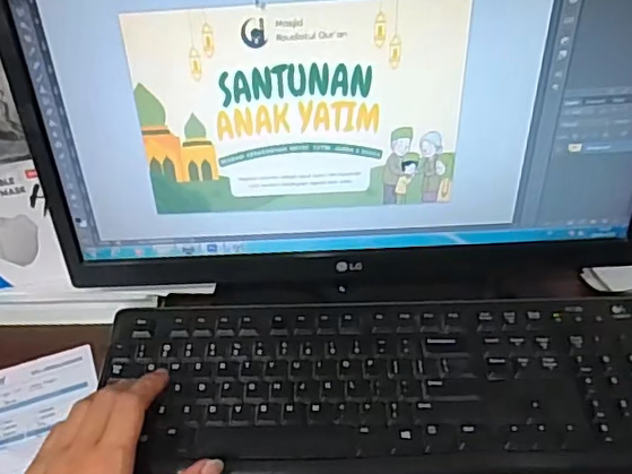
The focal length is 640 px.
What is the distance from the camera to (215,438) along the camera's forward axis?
0.448 metres

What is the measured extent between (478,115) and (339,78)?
0.096 m

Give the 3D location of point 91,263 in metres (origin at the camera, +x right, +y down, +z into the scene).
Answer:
(-0.176, 0.021, 0.486)

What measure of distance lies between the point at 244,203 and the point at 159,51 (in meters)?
0.119

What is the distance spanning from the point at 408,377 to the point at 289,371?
9.0cm

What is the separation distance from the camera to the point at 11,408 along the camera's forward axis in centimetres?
49.2

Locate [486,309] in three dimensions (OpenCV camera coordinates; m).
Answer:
(0.137, 0.060, 0.527)

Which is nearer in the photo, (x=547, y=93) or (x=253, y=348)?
(x=547, y=93)

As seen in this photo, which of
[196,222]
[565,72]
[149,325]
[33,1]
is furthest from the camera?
[149,325]

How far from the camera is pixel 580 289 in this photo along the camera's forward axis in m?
0.583

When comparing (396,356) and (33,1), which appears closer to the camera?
(33,1)

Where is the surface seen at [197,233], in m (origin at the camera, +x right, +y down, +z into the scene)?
(-0.090, -0.002, 0.476)

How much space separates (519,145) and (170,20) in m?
0.243

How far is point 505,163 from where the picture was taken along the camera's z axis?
0.456 metres

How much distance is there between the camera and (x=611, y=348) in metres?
0.498

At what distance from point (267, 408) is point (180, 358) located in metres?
0.085

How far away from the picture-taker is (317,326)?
0.518m

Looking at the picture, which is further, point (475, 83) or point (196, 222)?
point (196, 222)

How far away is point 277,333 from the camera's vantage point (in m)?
0.513

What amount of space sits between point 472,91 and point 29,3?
27.9 centimetres

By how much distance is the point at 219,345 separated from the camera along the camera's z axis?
0.506 metres

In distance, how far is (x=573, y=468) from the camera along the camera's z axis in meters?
0.436

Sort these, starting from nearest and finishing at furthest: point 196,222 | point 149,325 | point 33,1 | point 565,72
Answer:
point 33,1, point 565,72, point 196,222, point 149,325
